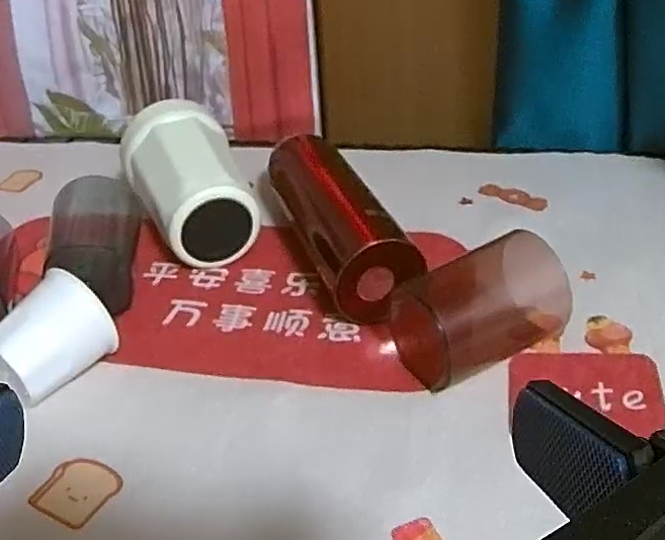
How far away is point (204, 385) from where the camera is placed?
45.2 centimetres

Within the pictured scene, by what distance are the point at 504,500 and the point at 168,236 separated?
0.295 m

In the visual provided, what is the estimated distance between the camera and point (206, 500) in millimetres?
377

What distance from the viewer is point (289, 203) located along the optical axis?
0.575 m

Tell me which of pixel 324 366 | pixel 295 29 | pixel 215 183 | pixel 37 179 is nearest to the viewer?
pixel 324 366

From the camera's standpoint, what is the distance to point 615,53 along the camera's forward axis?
627mm

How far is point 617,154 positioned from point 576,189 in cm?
9.0

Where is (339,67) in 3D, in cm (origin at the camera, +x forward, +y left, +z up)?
(89.2, -1.0, 24.5)

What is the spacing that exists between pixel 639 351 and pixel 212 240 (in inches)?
12.11

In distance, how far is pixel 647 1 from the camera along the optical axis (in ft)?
1.853

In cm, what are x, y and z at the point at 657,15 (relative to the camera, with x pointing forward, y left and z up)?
(57.2, -28.0, 20.9)

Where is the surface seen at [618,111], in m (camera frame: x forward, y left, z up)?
(0.671, -0.275, 0.145)

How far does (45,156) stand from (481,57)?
0.459 m

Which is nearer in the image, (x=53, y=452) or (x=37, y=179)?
(x=53, y=452)

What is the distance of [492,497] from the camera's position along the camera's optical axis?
36.9cm

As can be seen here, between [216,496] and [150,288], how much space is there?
204mm

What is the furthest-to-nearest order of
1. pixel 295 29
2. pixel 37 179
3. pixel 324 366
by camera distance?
pixel 295 29
pixel 37 179
pixel 324 366

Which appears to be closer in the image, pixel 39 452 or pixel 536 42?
pixel 39 452

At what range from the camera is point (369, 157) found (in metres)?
0.700

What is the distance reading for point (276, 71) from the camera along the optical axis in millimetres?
925

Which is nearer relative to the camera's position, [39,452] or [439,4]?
[39,452]

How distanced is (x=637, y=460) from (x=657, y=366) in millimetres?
382

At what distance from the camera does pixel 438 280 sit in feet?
1.394
